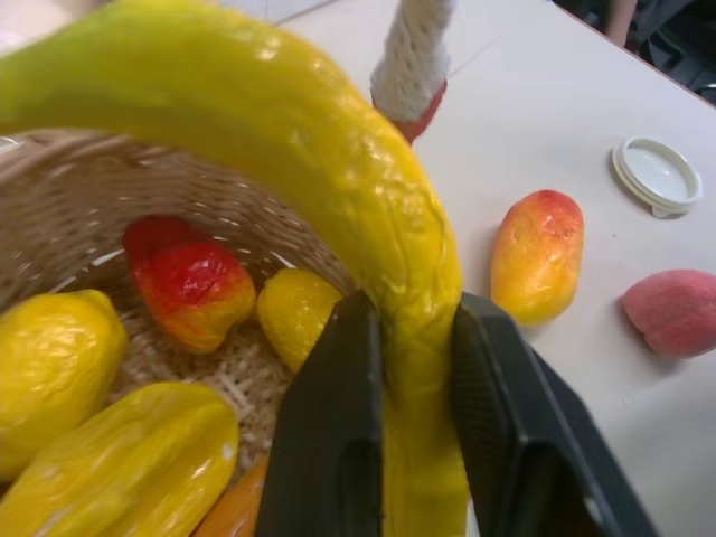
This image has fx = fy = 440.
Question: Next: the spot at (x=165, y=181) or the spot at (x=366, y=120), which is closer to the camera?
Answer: the spot at (x=366, y=120)

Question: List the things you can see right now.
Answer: I can see a banana, a wicker basket with several fruits in it, two more fruits on a white table, a small round white object, and dark gripper fingers.

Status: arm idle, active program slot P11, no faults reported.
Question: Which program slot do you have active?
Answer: The active program slot is P11.

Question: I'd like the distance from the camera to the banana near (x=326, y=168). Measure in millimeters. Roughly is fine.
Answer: about 75 mm

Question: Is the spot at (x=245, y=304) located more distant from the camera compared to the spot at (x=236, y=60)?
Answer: yep

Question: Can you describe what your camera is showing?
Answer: My dark gripper is around a yellow banana in front of a wicker basket of painted-looking fruit, with more fruit and a small white lid-like object on a white table.

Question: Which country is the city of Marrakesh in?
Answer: Morocco

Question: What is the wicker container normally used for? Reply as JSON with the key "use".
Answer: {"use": "holding or carrying items such as fruit"}

